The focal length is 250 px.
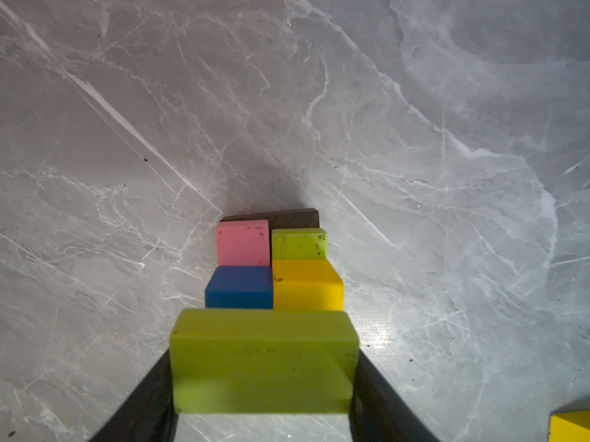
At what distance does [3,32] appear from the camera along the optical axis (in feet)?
0.45

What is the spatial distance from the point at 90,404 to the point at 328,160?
26.1 cm

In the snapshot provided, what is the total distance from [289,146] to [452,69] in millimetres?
116

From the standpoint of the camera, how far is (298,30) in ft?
0.52

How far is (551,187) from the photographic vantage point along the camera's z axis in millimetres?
197

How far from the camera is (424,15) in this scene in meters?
0.17

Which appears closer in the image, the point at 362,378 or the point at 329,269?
the point at 362,378

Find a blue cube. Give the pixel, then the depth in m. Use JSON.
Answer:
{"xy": [239, 286], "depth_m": 0.108}

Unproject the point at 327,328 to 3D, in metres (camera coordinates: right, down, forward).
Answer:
(0.010, 0.033, 0.085)

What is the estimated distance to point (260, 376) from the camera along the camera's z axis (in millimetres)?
80

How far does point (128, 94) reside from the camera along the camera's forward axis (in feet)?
0.50

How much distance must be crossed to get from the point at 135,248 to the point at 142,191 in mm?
40

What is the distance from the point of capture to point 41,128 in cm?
14.8

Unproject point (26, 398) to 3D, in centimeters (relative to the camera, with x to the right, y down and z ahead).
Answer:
(-21.9, 13.6, 17.7)

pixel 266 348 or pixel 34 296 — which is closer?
pixel 266 348

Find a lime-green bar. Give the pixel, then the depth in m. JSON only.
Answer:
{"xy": [263, 361], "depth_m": 0.079}

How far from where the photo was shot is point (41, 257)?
16.1 cm

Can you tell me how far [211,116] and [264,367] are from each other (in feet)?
0.47

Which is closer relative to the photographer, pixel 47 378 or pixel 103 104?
pixel 103 104

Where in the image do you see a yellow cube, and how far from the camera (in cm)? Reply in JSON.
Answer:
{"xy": [305, 284], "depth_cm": 10.7}
